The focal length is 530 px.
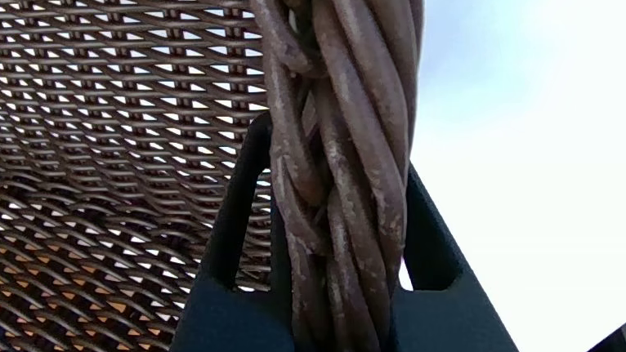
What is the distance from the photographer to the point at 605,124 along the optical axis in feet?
0.891

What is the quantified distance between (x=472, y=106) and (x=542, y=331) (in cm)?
14.2

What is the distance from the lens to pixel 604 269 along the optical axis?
300 mm

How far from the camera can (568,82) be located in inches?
10.61

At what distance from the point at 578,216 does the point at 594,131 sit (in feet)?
0.154

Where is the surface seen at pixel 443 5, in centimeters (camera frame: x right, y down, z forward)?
(6.6, -8.8, 27.3)

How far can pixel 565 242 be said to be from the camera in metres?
0.301

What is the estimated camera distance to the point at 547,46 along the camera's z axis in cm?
26.6

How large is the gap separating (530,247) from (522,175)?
0.044 metres

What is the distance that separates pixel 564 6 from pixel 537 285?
0.507 feet

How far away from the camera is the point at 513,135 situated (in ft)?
0.944

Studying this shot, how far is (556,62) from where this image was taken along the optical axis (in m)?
0.268

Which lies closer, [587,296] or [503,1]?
[503,1]

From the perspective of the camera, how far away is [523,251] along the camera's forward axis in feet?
1.018

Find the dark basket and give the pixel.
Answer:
(10, 95)

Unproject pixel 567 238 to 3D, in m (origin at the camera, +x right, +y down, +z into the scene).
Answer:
(0.136, 0.033, 0.299)
